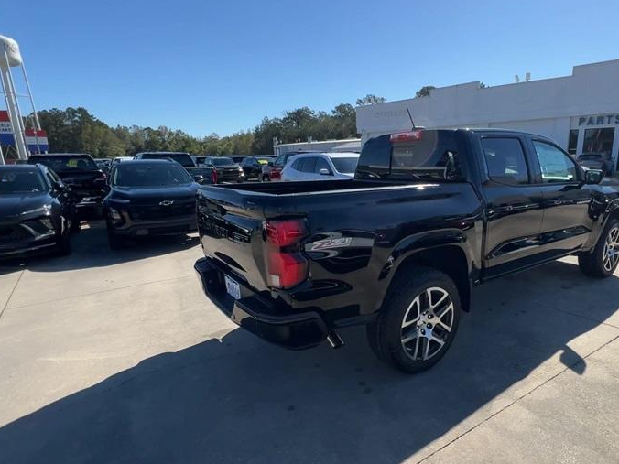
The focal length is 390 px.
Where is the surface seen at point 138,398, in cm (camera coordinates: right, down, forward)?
(-124, 123, 305)

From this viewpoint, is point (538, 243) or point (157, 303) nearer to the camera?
point (538, 243)

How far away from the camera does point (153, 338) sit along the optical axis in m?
4.07

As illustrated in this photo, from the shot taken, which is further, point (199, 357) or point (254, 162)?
point (254, 162)

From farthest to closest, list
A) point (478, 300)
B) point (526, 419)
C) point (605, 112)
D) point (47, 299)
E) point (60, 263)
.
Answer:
point (605, 112)
point (60, 263)
point (47, 299)
point (478, 300)
point (526, 419)

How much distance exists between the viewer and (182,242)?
8572mm

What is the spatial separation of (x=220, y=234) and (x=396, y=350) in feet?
5.35

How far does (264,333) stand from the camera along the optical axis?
2548 mm

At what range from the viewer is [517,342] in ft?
11.0

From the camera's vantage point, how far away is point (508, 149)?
3.75m

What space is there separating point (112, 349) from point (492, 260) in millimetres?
3640

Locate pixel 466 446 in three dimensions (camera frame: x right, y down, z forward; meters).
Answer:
(0.95, 1.29, 2.24)

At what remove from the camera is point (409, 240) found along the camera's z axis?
9.21 feet

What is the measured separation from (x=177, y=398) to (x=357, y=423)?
1.36 meters

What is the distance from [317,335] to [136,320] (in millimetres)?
2777

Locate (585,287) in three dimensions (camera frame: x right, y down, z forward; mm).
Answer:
(3438, 695, 4511)

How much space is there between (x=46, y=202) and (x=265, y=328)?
5.81 metres

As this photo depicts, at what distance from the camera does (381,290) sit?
2742 mm

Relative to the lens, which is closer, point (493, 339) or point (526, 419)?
point (526, 419)

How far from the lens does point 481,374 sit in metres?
2.94

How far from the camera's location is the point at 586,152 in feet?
76.2

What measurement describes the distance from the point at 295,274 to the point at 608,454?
211 centimetres

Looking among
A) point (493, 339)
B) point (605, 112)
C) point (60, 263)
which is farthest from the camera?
point (605, 112)
